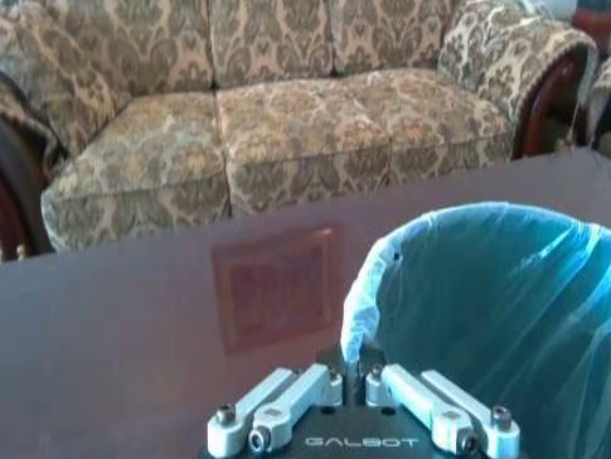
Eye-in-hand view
Prompt: what depth is the trash bin seen at [549, 320] at
Round it.
Response: 29 centimetres.

Prompt: From where this photo was taken, how far away is pixel [255, 313]? Round it.
Response: 72 centimetres.

Prompt: Identify whichever of the dark shiny desk seen at [108, 333] and pixel [63, 275] lies farther from the camera.
Response: Pixel [63, 275].

Prompt: Please tell me the depth of pixel [242, 188] as seen from the camera. Round it.
Response: 131 centimetres.

Prompt: How far is pixel [18, 112] from me, looking through this camera? Round it.
Response: 119 centimetres.

Prompt: Give the depth of pixel [137, 376] relative to the camera. Round it.
Response: 64 centimetres.

